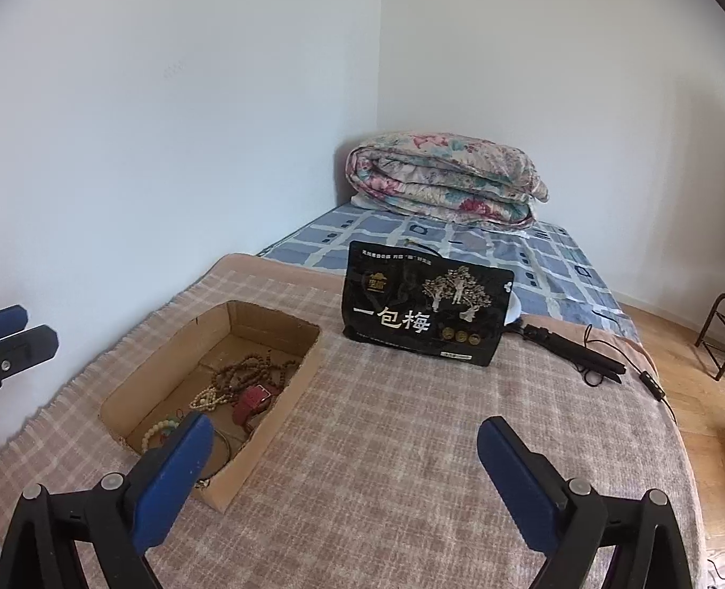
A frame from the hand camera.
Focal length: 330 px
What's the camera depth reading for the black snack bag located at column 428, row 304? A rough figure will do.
Estimated at 46cm.
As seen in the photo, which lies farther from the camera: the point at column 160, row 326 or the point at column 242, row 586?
The point at column 160, row 326.
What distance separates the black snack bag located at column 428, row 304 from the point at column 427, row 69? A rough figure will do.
Around 142cm.
